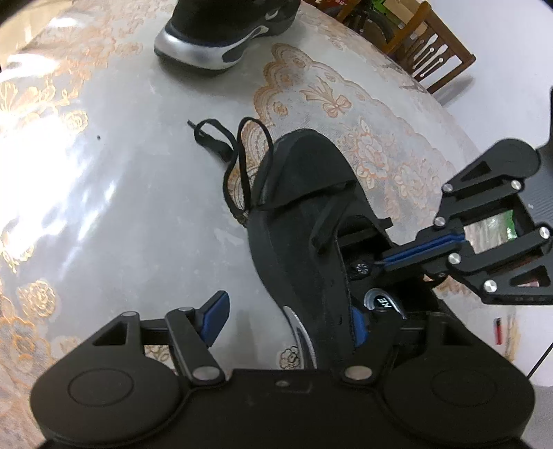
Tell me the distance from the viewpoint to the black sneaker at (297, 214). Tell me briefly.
0.177 m.
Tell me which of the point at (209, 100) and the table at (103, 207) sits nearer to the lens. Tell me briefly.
The table at (103, 207) is nearer.
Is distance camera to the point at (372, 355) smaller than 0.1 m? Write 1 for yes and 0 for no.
1
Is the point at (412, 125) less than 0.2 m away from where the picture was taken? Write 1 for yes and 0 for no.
0
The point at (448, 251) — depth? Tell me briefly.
The point at (448, 251) sits about 0.125 m away.
